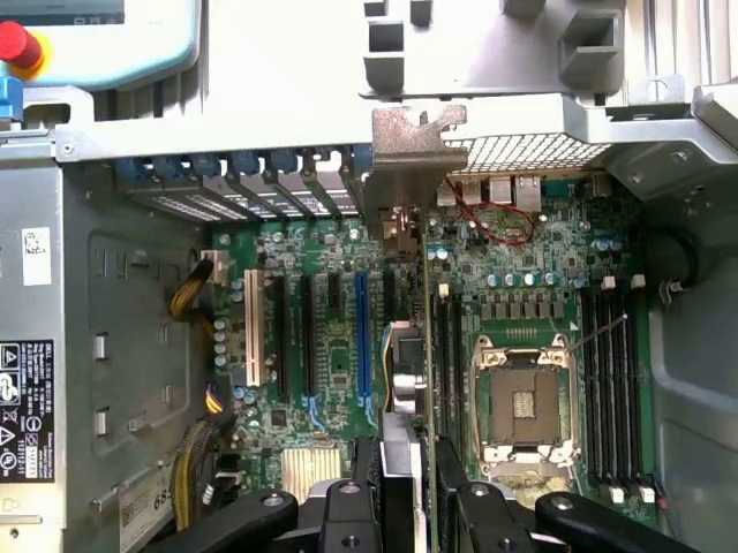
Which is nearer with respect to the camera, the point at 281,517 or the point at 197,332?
the point at 281,517

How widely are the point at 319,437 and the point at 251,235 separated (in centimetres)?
16.2

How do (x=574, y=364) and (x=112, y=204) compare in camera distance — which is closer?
(x=112, y=204)

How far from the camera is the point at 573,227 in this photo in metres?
0.33

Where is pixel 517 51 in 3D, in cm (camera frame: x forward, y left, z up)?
(35.4, -11.7, 18.2)

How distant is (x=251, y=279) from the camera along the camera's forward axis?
0.34m

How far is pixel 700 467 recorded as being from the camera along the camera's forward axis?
276 mm

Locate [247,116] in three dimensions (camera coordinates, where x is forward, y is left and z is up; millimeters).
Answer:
(196, 52, 72)

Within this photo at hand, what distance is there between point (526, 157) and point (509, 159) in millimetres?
10

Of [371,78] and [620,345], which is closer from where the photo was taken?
[620,345]

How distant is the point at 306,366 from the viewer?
33.8 cm

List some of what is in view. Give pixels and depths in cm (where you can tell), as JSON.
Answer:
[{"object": "open processor socket", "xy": [525, 403], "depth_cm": 33.0}, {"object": "green motherboard", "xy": [324, 347], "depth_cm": 34.4}, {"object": "gpu", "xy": [403, 369]}]

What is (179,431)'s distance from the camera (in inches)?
12.07

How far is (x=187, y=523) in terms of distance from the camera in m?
0.26

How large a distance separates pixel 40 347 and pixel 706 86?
314 mm

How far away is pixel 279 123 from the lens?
19.5 cm

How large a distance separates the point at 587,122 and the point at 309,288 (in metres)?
0.21

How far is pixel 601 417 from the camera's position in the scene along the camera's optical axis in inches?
12.73
